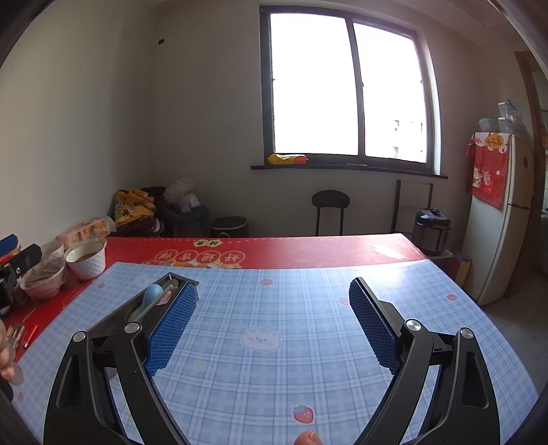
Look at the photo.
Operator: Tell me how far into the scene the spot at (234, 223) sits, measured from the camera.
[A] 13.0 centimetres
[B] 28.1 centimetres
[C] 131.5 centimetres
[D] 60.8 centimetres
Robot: [C] 131.5 centimetres
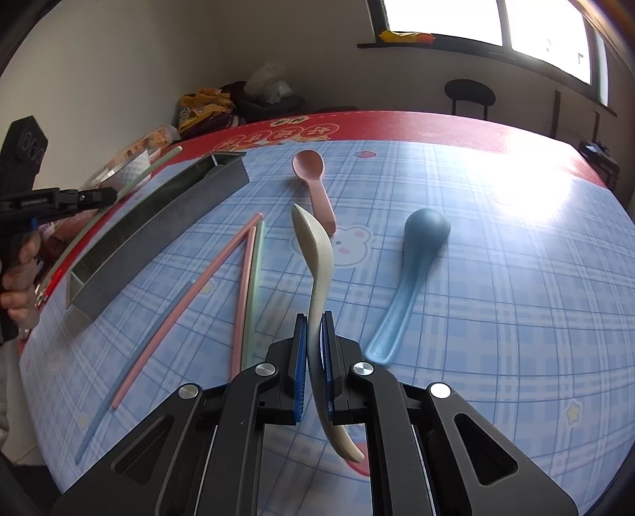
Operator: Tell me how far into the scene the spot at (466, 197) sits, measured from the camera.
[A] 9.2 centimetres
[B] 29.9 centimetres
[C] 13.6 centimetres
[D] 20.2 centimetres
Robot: [D] 20.2 centimetres
